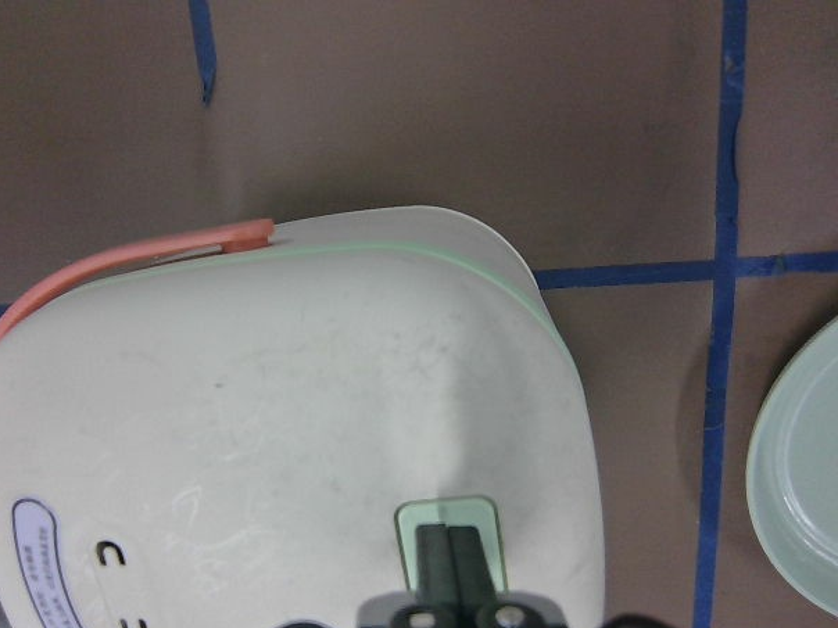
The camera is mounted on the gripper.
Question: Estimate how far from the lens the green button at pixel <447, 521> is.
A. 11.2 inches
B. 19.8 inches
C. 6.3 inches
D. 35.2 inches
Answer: C. 6.3 inches

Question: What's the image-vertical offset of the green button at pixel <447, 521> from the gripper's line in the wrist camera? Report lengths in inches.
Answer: Up by 0.5 inches.

